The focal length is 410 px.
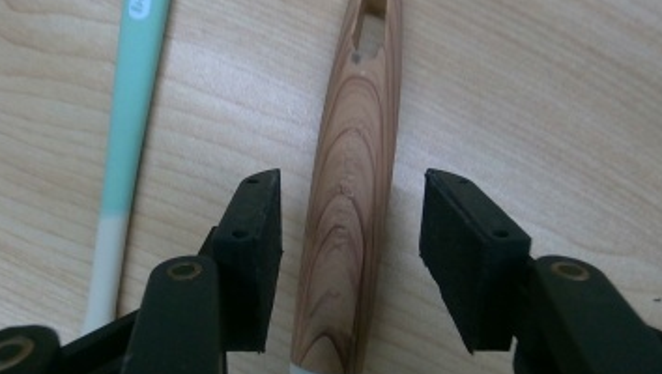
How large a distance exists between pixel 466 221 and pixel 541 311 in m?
0.02

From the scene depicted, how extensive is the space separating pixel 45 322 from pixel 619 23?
0.21m

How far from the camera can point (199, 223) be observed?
0.436 feet

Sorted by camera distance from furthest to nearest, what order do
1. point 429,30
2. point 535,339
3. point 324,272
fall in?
point 429,30
point 324,272
point 535,339

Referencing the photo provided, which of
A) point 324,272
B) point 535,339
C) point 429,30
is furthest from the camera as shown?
point 429,30

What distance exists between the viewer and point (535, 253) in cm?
13.3

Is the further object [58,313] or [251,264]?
[58,313]

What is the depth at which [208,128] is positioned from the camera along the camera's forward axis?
0.440 ft

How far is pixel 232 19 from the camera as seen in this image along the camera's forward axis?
0.444 ft

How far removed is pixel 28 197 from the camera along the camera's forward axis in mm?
133

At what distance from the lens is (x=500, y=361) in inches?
5.14

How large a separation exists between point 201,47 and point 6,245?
0.09 meters

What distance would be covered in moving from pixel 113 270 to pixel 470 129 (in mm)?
124

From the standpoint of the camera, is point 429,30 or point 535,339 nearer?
point 535,339

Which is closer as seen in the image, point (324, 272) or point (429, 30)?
point (324, 272)

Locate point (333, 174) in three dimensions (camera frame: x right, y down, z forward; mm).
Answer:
(1, -4, 117)

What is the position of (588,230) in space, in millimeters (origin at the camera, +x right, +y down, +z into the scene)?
(83, 14, 133)

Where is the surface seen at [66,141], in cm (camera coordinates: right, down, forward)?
(-9.0, -1.6, 13.4)

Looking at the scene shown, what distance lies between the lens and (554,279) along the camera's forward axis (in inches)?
2.58

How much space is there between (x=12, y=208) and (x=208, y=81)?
7.9cm

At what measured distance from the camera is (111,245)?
0.13 metres

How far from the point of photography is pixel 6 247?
0.434ft
